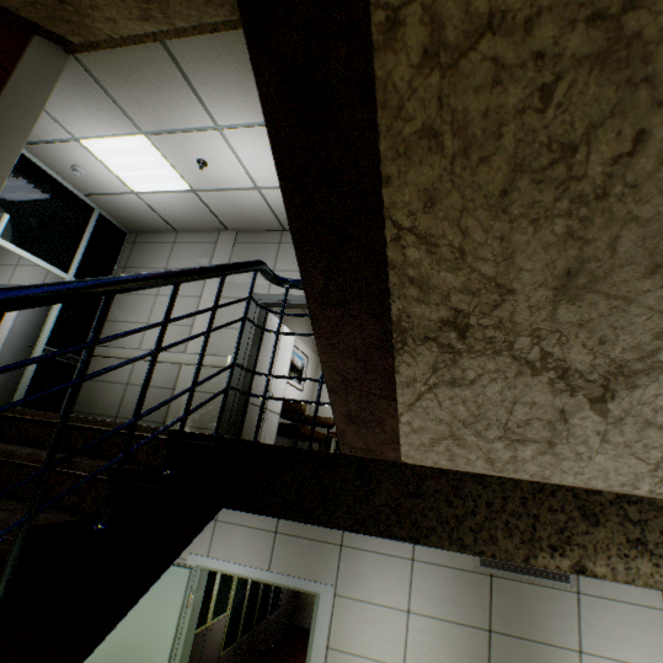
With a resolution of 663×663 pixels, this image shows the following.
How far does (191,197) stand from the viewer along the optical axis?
586 centimetres

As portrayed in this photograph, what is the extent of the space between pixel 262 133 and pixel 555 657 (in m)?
6.11

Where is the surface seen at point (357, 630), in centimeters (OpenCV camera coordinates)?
(29, 317, 417)

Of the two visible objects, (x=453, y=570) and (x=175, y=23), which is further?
(x=453, y=570)

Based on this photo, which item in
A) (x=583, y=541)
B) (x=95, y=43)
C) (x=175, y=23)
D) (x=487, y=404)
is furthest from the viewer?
(x=95, y=43)

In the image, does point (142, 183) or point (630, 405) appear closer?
point (630, 405)

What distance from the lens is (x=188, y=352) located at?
19.5 feet

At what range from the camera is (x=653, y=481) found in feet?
3.76

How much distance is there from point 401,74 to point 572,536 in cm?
160

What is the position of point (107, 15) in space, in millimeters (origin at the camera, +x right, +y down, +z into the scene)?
(-1761, -2505, 3242)

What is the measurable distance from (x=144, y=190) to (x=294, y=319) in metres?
4.09

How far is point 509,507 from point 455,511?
0.68 feet

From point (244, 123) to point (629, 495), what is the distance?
4605mm

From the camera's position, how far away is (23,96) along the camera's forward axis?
3526 mm

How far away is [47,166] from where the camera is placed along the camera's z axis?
5.76 meters

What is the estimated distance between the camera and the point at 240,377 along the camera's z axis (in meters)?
5.61

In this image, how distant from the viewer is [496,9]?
60 cm

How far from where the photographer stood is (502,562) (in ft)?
13.1

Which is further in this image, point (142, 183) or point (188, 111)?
point (142, 183)

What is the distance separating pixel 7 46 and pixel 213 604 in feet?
21.6

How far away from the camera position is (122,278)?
4.42 feet

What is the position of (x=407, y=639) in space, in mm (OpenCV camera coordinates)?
(797, 3170, 4011)

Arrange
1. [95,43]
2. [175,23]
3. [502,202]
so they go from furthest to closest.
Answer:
[95,43] → [175,23] → [502,202]
